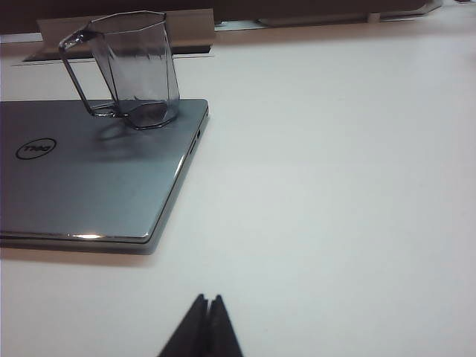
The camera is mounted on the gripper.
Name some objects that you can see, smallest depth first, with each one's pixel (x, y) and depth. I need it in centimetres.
1. gray Dell laptop: [71, 178], 31.3 cm
2. clear glass mug: [132, 51], 32.1 cm

